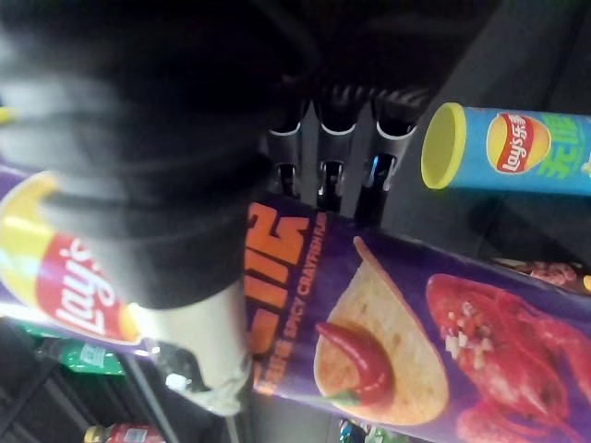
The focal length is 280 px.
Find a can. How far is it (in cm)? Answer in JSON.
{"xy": [505, 149], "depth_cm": 22.9}
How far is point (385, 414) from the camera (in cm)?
8.7
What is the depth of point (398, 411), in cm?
8.7
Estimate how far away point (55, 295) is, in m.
0.086
